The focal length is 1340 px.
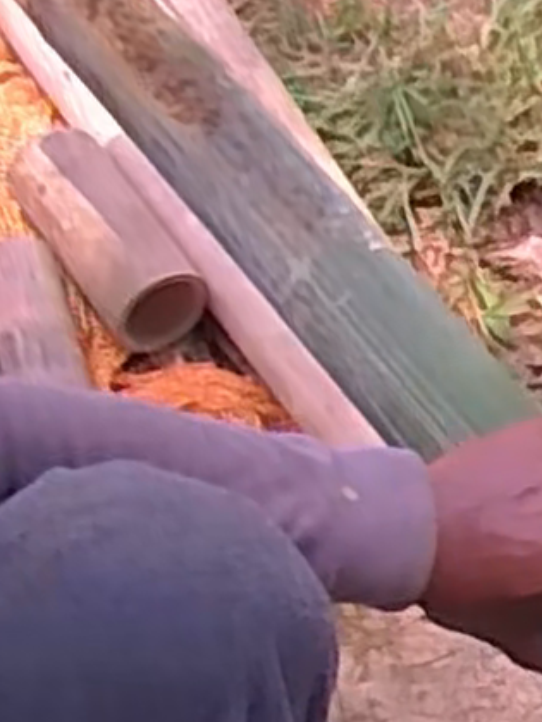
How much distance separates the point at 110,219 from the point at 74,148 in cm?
7.3

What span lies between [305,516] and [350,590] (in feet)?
0.165

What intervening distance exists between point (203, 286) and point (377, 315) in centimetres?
32.0

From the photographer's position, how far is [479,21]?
1.192 m

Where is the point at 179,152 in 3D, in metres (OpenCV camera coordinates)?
(-0.047, -0.109, 0.725)

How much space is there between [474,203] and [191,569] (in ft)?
2.285

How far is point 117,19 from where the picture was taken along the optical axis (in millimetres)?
740

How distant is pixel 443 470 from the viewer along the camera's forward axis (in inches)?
23.50

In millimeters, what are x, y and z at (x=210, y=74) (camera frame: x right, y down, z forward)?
(-31, -151, 739)

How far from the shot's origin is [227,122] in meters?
0.716

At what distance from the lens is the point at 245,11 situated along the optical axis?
48.11 inches

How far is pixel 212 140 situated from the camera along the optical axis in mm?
712

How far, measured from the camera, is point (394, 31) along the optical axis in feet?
3.902

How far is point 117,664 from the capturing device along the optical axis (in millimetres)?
390

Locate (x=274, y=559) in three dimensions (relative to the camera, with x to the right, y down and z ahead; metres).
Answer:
(0.001, 0.062, 0.414)

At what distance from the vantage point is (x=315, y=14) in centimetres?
119.8
